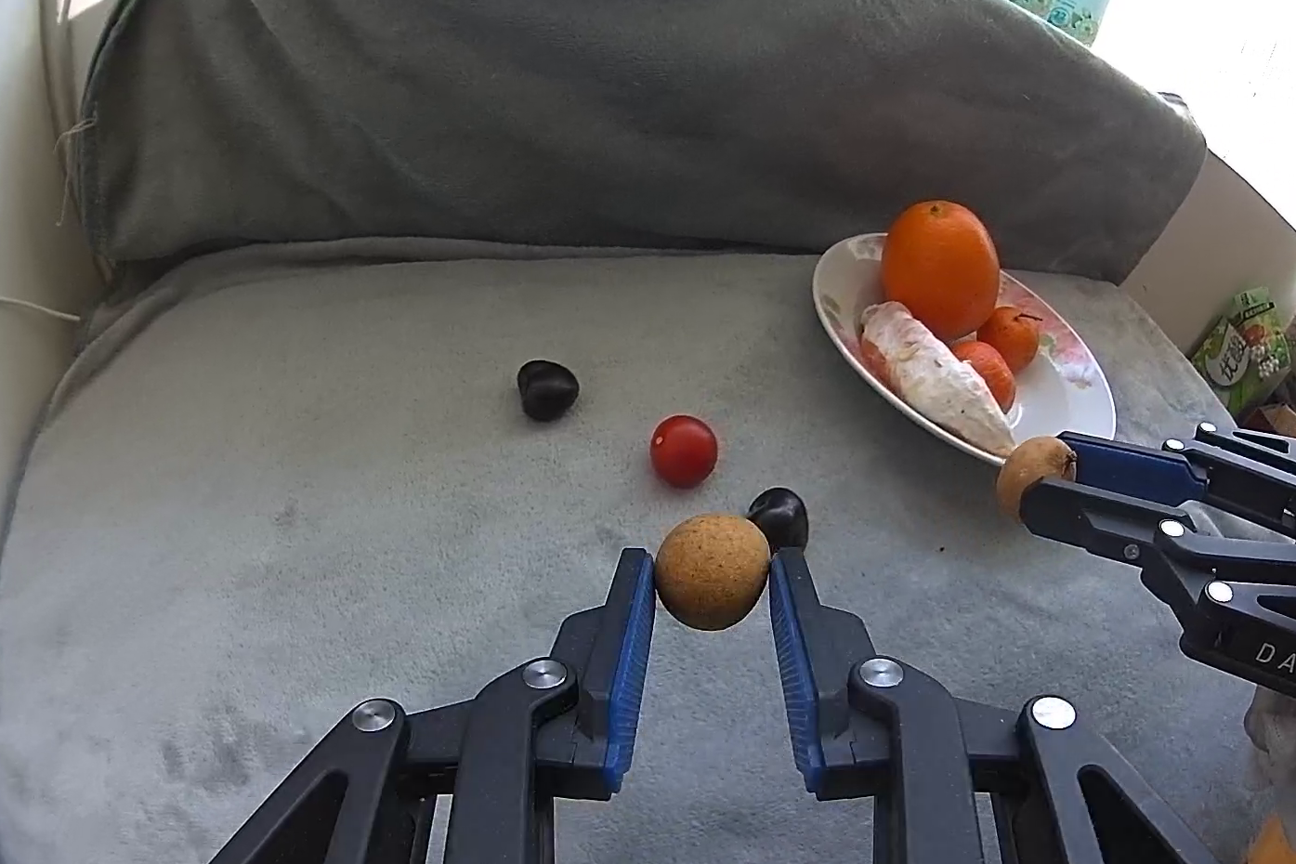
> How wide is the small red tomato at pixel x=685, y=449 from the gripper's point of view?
2.4 centimetres
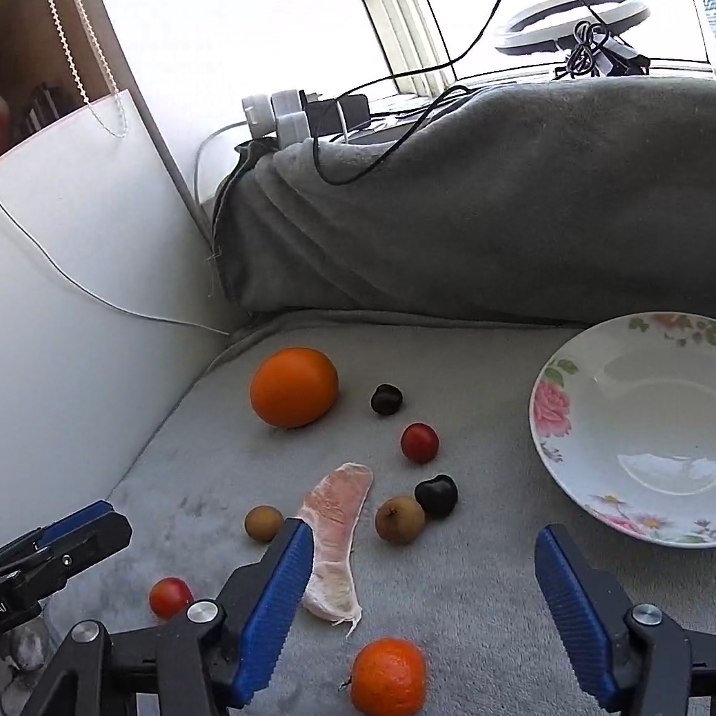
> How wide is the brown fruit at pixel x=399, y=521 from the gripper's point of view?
2.8 centimetres
